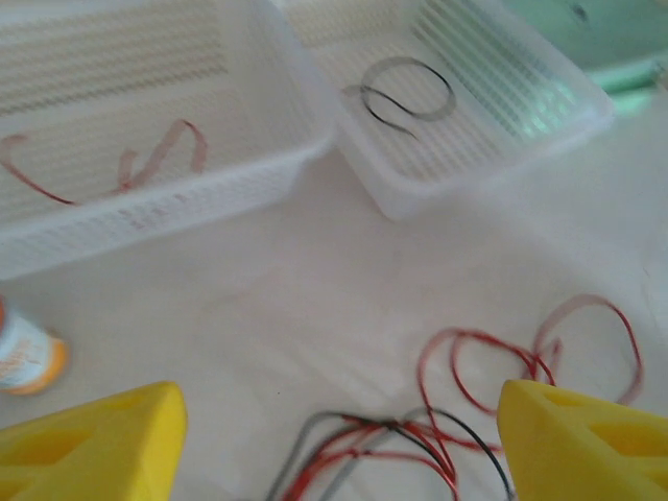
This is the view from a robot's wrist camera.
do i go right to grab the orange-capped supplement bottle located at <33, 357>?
nope
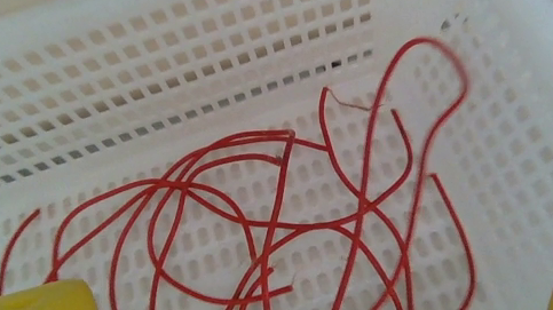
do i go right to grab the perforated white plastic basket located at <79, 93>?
nope
